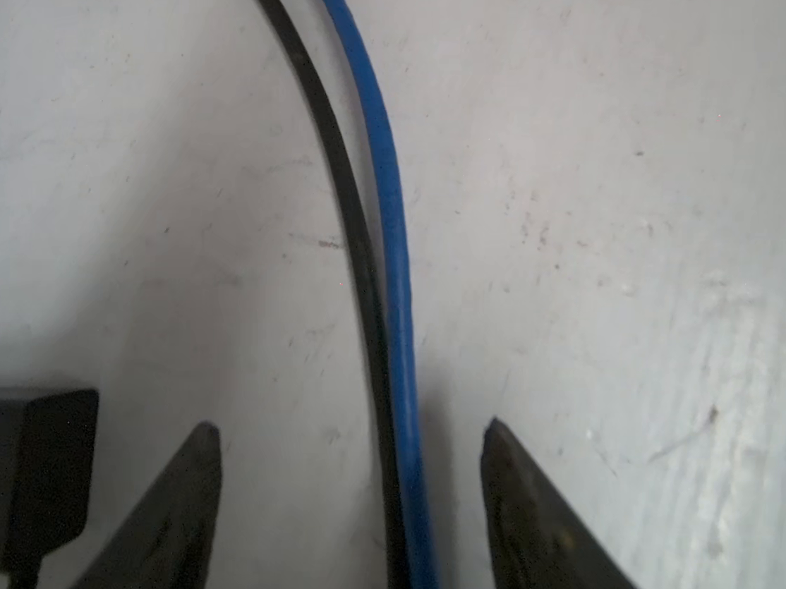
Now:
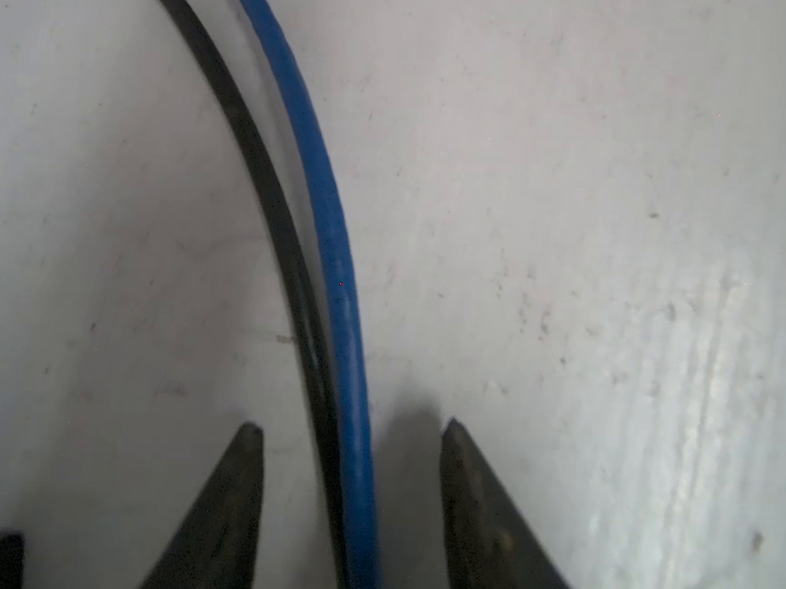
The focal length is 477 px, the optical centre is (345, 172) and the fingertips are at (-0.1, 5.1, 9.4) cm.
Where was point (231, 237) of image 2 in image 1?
[287, 162]
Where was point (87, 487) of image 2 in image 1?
[154, 355]
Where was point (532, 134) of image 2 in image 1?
[540, 87]
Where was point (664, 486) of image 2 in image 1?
[639, 370]
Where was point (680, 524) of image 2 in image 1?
[651, 401]
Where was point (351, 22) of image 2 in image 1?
out of view
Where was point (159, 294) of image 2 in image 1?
[223, 206]
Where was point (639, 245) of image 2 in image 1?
[625, 176]
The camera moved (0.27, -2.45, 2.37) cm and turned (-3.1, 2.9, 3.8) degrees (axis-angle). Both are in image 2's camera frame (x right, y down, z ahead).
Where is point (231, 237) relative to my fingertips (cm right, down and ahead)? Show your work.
Same point in image 1: (287, 162)
Lens distortion: small
With the camera's turn undone = (287, 162) rotated by (3.1, -2.9, -3.8) degrees = (261, 141)
Parallax in y = 141 - 237 = -96 px
Pixels from centre = 141 - 172 = -31 px
Depth = (focal length · move down - pixels from centre · move ahead) / parallax = (477 · (-2.45) - (-31) · 2.37) / (-96) = (-1168.65 - (-73.47)) / (-96) = -1095.18 / (-96) = 11.4 cm
Right of the camera = (x - centre x) · depth / focal length = (231 - 345) · 11.4 / 477 = -2.7 cm
Down from the camera = (y - centre y) · depth / focal length = (237 - 172) · 11.4 / 477 = 1.6 cm
Offset = (right, down, depth) - fingertips = (-2.7, 1.6, 11.4) - (-0.1, 5.1, 9.4) = (-2.6, -3.5, 2.0) cm
Would closing now pinch that exact spot? no
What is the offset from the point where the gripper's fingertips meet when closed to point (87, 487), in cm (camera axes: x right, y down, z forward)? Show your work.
Same point in image 1: (154, 355)
Lens distortion: small
With the camera's turn undone = (154, 355) rotated by (3.1, -2.9, -3.8) degrees = (141, 342)
Parallax in y = 342 - 487 = -145 px
Pixels from centre = 342 - 172 = 170 px
Depth = (focal length · move down - pixels from centre · move ahead) / parallax = (477 · (-2.45) - 170 · 2.37) / (-145) = (-1168.65 - 402.9) / (-145) = -1571.55 / (-145) = 10.8 cm
Right of the camera ≈ -5.9 cm
Down from the camera ≈ 6.7 cm
Offset = (right, down, depth) - fingertips = (-5.9, 6.7, 10.8) - (-0.1, 5.1, 9.4) = (-5.8, 1.6, 1.4) cm
Would closing now pinch that exact spot? no
